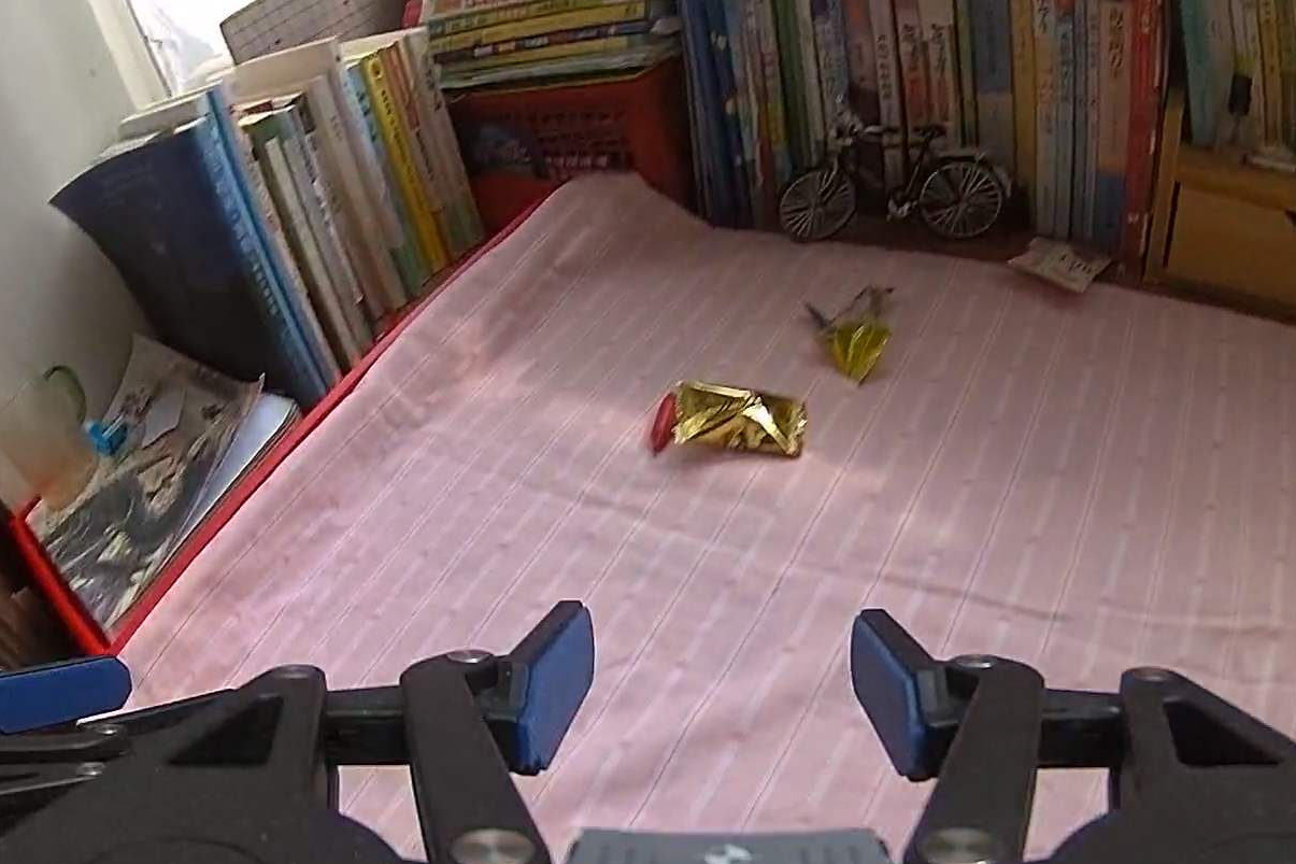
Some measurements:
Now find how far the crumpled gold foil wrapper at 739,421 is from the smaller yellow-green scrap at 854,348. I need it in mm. Around 88 mm
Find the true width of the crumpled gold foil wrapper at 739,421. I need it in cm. Around 3.6 cm
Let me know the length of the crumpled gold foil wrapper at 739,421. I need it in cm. Around 9.0 cm
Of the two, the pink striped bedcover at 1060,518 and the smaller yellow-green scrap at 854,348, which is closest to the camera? The pink striped bedcover
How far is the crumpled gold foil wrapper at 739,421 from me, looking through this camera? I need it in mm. Around 444 mm
